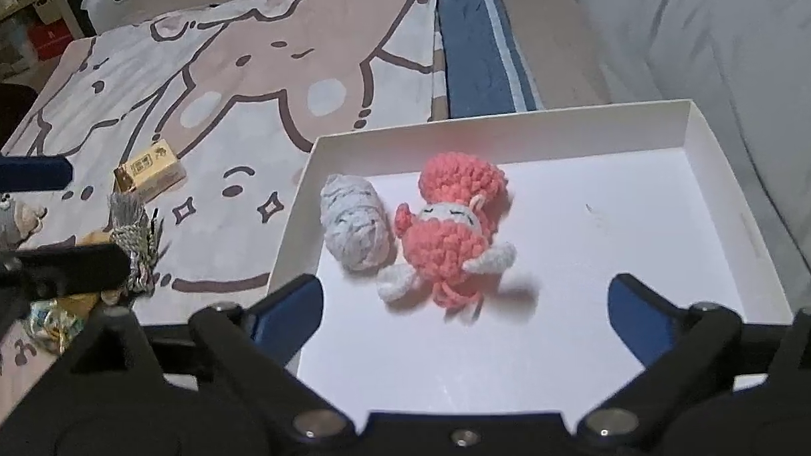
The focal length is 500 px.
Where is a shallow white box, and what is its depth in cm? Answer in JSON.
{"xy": [714, 162], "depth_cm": 34.4}
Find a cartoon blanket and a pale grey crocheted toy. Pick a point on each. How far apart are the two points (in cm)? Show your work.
Cartoon blanket: at (226, 68), depth ≈ 59.1 cm
Pale grey crocheted toy: at (353, 222), depth ≈ 34.6 cm
Gap across the image ≈ 28.8 cm
Depth gap = 59.1 - 34.6 = 24.5 cm
Distance = √(gap across the image² + depth gap²) = √(28.8² + 24.5²) = 37.8 cm
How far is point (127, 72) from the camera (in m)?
0.63
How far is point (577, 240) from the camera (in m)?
0.36
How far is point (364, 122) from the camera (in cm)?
48.4
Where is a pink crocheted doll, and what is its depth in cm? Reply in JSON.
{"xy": [453, 229], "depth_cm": 31.6}
